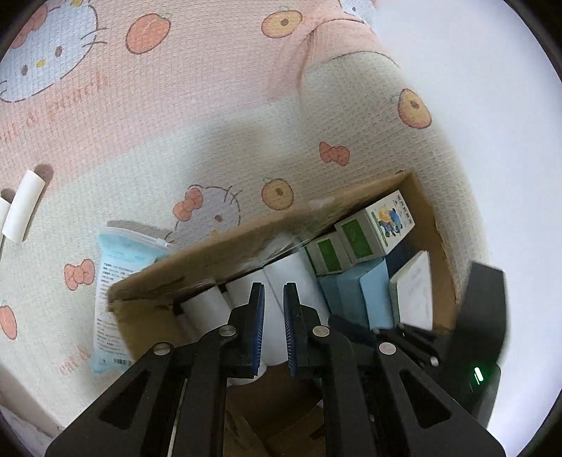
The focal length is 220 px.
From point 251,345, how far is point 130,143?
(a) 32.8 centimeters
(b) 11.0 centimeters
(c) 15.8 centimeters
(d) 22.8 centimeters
a
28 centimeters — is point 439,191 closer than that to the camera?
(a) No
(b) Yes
b
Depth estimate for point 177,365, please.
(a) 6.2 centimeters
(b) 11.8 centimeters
a
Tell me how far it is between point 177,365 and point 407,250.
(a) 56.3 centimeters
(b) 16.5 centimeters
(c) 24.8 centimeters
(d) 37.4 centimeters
c
